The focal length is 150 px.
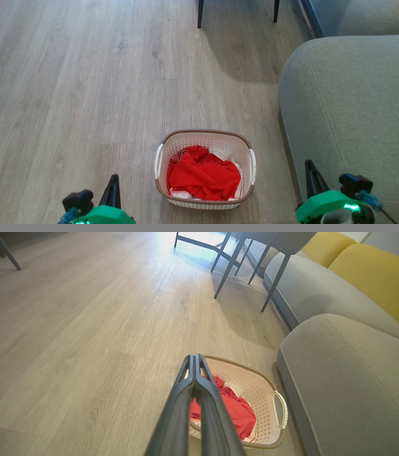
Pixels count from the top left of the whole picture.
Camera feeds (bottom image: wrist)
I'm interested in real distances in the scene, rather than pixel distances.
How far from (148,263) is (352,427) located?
4.589 ft

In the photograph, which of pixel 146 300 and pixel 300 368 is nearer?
pixel 300 368

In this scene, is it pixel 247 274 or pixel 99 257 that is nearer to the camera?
pixel 99 257

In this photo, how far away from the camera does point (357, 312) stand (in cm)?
72.5

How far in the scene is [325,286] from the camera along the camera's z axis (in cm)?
91.9

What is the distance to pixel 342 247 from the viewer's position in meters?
1.555

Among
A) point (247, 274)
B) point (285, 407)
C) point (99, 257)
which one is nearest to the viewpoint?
point (285, 407)

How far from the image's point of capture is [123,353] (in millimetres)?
598

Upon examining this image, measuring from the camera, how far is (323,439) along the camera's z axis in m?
0.426

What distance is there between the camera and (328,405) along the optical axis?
17.40 inches

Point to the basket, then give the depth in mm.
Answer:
[262,387], 518 mm

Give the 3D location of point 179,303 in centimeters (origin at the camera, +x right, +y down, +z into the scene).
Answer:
(-11.7, -21.8, 93.8)

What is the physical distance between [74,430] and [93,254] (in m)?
1.161

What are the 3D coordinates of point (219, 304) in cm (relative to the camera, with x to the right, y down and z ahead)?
(14.3, -23.6, 106.1)

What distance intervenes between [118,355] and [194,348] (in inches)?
12.70

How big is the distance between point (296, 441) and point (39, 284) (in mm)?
1355

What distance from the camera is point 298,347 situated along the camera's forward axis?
0.612 metres

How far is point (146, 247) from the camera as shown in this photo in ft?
4.589
